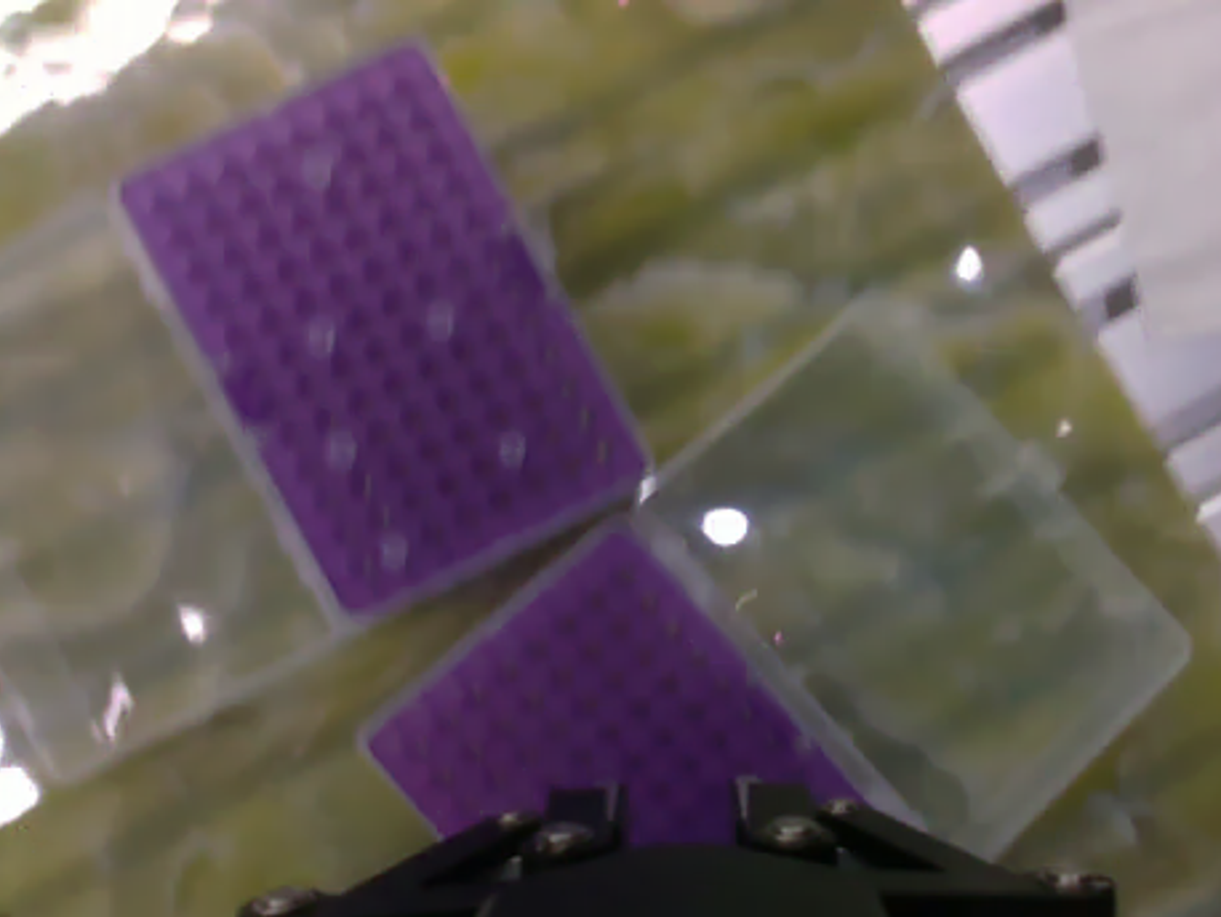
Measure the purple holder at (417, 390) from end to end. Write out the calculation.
Actual size ≈ 11.2 cm
Edges: (264, 116), (505, 552)
Size in the image = sqrt((505 - 264)^2 + (552 - 116)^2) = 498 px
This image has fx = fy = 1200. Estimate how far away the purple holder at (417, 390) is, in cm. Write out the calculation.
Depth = focal length * actual size / size in the image = 1200 * 11.2 / 498 = 27.0 cm
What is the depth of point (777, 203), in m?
0.32
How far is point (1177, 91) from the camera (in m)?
0.33
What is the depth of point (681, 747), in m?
0.27
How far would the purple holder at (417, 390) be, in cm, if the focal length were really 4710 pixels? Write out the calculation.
Depth = focal length * actual size / size in the image = 4710 * 11.2 / 498 = 105.9 cm
